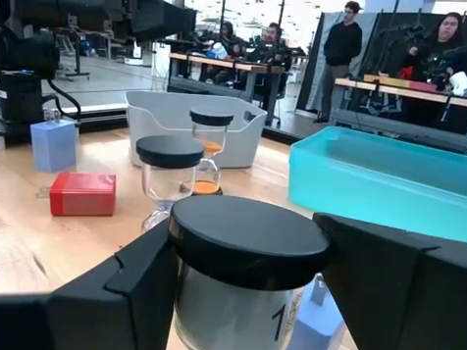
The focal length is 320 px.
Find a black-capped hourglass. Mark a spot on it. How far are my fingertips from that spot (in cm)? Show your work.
Where the fingertips would meet: at (252, 229), depth ≈ 10.9 cm
Black-capped hourglass: at (244, 264), depth ≈ 7.2 cm
Forward = object depth − fingertip depth = 7.2 − 10.9 = -3.7 cm
Right of the fingertips ≈ -0.5 cm
Down from the fingertips ≈ 0.2 cm
Total distance = √(forward² + right² + down²) = √((-3.7)² + (-0.5)² + 0.2²) = 3.7 cm
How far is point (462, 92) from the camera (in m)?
2.46
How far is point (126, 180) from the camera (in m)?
0.39
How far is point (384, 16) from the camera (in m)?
3.51
